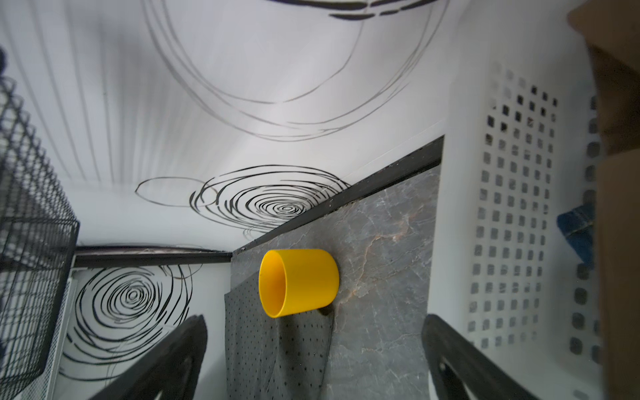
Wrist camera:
1. How far in front of the end effector tip, along its axis, is the blue denim skirt? Give it in cm.
6.9
2. Which horizontal and vertical shift centers the end effector on the blue denim skirt? Give it in cm. Use signs: + is right and up.
18.1, 0.2
3. How far ahead, along the approach direction, is the yellow mug from the gripper fingers? Give it in cm.
15.4
4. Is the target, the yellow mug, left or right of where the fingers are?
left
